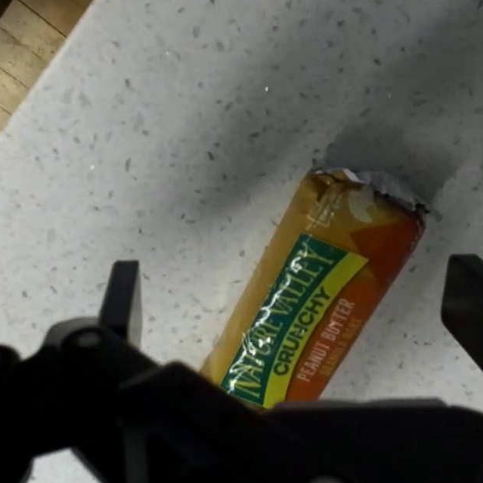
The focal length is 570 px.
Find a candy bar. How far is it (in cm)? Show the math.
Location: (305, 306)
Opposite edges: (262, 257), (368, 318)
Span in pixels = sqrt((368 - 262)^2 + (318 - 257)^2) = 122 px
True span ≈ 4.1 cm
Distance = focal length * true span / span in pixels = 570 * 4.1 / 122 = 19.2 cm
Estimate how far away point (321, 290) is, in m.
0.190
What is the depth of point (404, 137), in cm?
19.9
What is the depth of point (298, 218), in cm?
19.0
